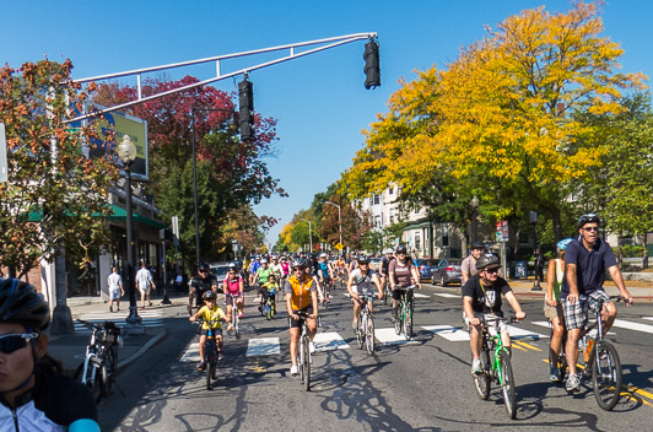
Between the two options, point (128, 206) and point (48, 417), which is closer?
point (48, 417)

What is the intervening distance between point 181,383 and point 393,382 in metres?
3.09

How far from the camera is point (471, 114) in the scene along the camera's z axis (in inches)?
1232

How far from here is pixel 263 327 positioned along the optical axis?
17.9 meters

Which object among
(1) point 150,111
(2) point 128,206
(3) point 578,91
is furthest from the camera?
(1) point 150,111

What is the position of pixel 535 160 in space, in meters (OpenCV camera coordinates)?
(8.92, -2.36, 30.34)

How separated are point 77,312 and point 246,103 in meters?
14.7

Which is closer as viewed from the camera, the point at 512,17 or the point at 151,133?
the point at 512,17

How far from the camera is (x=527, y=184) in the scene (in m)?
32.5

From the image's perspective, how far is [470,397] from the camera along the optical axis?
812 centimetres

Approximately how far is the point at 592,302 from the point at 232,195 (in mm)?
39139

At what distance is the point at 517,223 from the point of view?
49721mm

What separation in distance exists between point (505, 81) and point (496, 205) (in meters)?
8.25

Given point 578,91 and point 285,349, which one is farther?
point 578,91

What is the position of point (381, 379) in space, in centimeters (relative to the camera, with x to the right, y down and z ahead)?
(75, 225, 952)

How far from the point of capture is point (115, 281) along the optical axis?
82.2 ft

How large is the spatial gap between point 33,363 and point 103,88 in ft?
146

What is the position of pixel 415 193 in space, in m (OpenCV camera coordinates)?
(5.67, -1.43, 45.11)

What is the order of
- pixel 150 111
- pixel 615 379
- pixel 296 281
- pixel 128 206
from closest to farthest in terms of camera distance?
pixel 615 379
pixel 296 281
pixel 128 206
pixel 150 111

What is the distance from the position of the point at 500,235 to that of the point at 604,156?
8310mm

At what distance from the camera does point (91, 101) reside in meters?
11.2

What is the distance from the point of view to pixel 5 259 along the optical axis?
960 centimetres

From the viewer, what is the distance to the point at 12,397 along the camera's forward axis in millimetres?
2232
